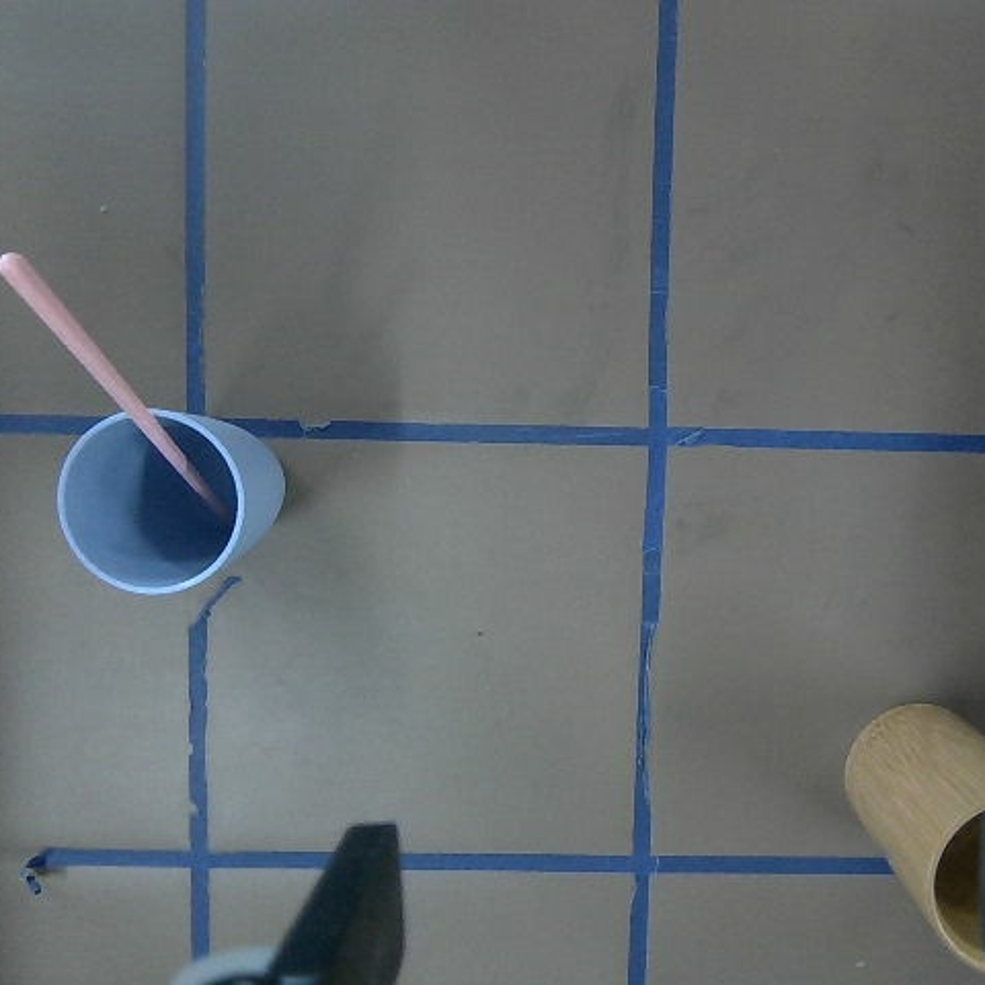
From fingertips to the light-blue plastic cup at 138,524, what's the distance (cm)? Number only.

38

